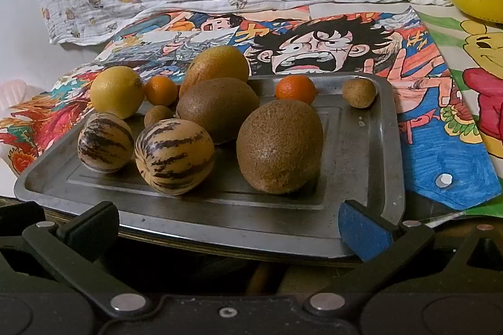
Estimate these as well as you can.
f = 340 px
Towing the striped melon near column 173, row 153 and the lemon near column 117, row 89 away from the lens together, is the striped melon the trailing one?
Yes
Say someone nudges the lemon straight toward the middle of the picture. Would it slide left or right?
Right
Suppose someone insists the lemon is not closer to the camera than the striped melon. Are they right or wrong?
Right
